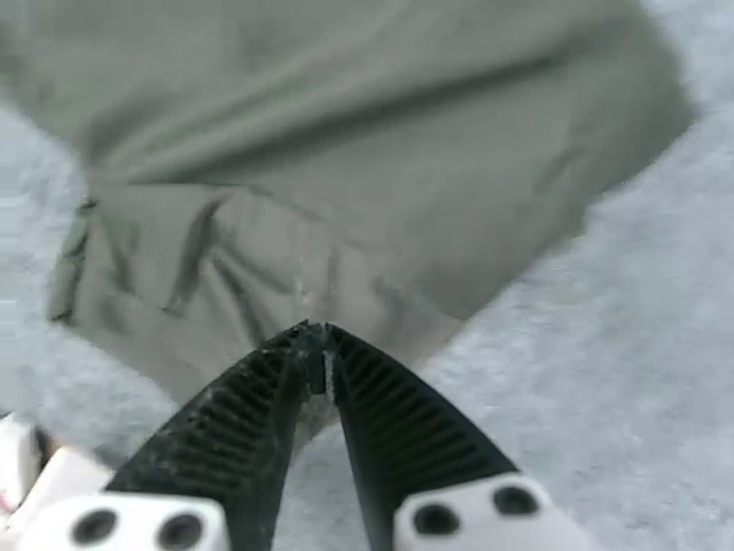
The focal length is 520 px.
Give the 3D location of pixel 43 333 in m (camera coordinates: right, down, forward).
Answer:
(-0.117, 0.025, 0.194)

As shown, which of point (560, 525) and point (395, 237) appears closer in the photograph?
point (560, 525)

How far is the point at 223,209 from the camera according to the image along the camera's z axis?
7.32 inches

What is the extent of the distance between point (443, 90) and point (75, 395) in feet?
0.583

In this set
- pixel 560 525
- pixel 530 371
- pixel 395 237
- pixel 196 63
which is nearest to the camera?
pixel 560 525

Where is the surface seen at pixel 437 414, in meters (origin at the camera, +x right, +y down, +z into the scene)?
(0.015, 0.028, 0.100)

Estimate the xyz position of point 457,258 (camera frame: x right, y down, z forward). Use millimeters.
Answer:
(37, -3, 199)

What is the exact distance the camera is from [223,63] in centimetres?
17.1

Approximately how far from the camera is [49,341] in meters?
0.195

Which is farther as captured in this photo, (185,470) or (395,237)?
(395,237)

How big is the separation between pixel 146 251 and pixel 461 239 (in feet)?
0.379

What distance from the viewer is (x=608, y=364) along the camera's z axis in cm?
22.3

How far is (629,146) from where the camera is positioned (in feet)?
0.613

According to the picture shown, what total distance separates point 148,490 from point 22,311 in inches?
5.67

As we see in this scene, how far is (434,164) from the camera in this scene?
0.187 metres

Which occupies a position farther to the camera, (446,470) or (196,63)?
(196,63)

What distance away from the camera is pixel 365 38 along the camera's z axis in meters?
0.171

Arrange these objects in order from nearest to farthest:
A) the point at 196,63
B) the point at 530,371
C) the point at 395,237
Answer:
1. the point at 196,63
2. the point at 395,237
3. the point at 530,371

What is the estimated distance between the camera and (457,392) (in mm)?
220

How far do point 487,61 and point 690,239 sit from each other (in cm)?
10.9

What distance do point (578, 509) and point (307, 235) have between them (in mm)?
186

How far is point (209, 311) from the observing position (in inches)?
7.76

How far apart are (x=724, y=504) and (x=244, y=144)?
0.286 metres
